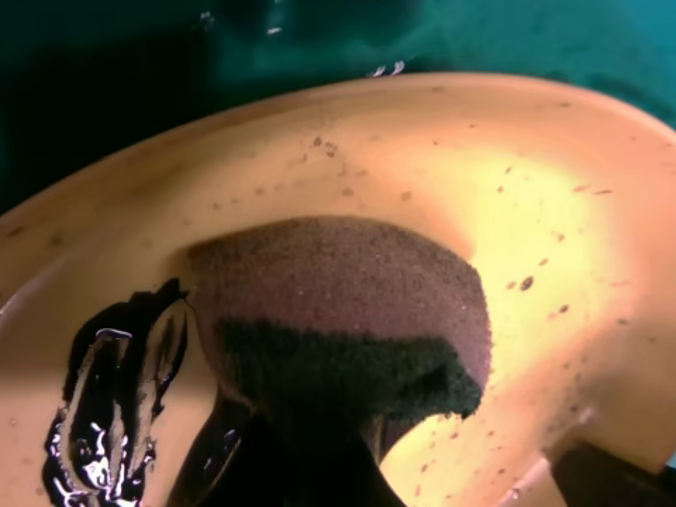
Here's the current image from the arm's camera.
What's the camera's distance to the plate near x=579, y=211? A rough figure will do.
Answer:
Depth: 4 inches.
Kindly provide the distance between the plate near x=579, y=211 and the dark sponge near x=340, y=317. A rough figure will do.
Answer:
They're about 2 inches apart.
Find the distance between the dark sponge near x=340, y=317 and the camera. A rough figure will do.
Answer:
3 inches.
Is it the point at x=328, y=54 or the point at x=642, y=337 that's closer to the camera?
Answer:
The point at x=328, y=54 is in front.
